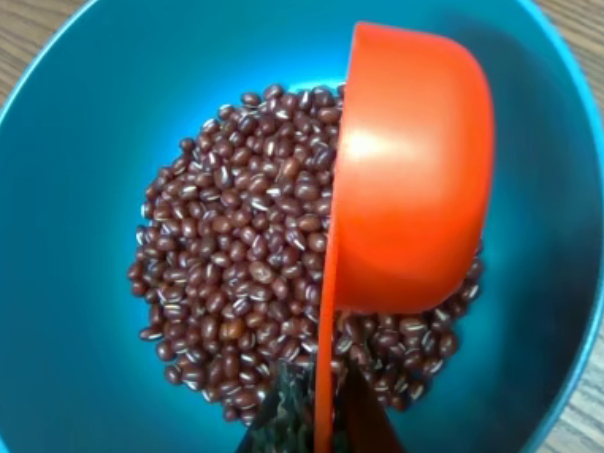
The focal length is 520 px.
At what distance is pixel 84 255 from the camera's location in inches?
7.05

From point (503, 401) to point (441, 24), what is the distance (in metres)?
0.103

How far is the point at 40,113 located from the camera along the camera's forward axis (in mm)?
163

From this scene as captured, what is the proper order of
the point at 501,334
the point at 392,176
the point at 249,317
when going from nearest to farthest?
the point at 392,176 → the point at 501,334 → the point at 249,317

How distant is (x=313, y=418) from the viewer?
7.4 centimetres

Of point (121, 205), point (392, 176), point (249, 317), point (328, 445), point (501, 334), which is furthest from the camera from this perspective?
point (121, 205)

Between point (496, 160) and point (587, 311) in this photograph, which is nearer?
point (587, 311)

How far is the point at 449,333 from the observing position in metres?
0.154

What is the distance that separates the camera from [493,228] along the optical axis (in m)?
0.156

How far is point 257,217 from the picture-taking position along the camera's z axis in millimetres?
173

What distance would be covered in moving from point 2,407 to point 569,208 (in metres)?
0.150

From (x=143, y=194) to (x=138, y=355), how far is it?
0.059 meters

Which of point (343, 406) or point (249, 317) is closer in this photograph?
point (343, 406)

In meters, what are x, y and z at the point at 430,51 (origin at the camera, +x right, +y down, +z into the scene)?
(0.026, -0.036, 0.101)

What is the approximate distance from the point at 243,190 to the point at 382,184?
0.093 meters

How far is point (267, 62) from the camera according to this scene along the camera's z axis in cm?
18.8

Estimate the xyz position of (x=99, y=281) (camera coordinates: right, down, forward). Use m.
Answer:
(-0.069, 0.018, 0.180)

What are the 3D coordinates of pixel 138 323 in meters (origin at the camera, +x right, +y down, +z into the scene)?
(-0.056, 0.034, 0.183)

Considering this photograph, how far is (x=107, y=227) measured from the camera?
0.611 ft

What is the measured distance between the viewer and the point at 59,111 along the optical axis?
6.60 inches

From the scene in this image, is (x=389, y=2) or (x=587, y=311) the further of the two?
(x=389, y=2)

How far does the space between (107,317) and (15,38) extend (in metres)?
0.226

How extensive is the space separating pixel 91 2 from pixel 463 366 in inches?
6.09
